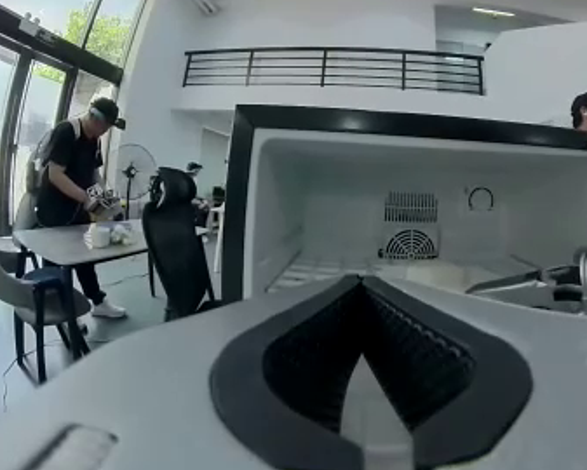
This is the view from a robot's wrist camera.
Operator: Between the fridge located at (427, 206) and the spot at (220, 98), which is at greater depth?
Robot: spot at (220, 98)
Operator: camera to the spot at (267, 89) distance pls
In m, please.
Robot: 4.469
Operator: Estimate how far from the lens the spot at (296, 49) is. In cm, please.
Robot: 409.5
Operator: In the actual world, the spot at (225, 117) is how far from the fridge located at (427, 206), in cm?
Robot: 542.4
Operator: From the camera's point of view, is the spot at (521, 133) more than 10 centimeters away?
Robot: Yes
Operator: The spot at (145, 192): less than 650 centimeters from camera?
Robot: Yes
